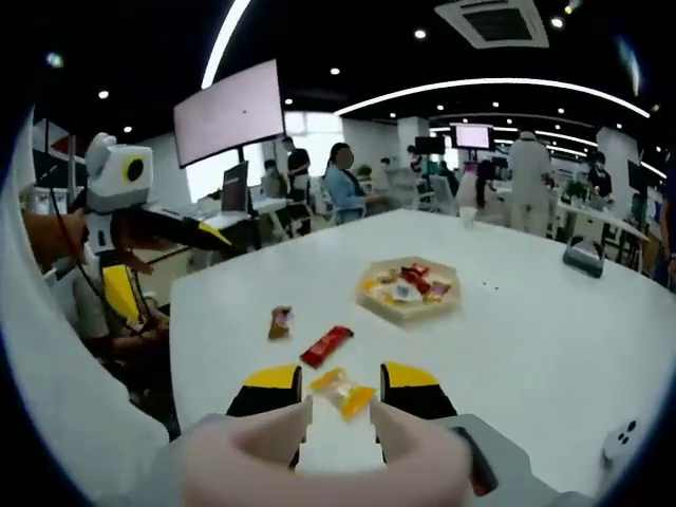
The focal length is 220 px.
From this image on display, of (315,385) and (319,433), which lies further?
(315,385)

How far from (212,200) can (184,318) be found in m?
2.489

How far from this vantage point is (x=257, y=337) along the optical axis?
351 mm

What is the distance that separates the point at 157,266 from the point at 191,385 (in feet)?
13.882

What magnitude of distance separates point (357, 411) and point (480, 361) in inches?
7.19

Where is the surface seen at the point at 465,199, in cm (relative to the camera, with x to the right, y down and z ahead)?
(126.6, -64.1, 198.8)

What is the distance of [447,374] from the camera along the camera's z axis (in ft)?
0.798

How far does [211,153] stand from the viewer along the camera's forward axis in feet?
2.572

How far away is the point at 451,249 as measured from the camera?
62.6 centimetres

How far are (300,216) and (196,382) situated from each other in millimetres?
2525

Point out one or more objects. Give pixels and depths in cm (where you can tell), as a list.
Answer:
- white desk (528,349)
- yellow-wrapped snack (343,393): 22.5 cm

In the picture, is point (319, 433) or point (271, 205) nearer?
point (319, 433)

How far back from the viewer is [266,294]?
1.592 feet

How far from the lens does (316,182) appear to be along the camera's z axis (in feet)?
15.581

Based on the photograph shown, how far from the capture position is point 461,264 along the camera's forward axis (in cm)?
53.0

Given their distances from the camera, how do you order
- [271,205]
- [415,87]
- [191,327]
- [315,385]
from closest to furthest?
[315,385] → [191,327] → [271,205] → [415,87]

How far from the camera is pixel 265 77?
0.610 m

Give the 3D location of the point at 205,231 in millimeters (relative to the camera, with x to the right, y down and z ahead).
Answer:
(-155, -34, 219)
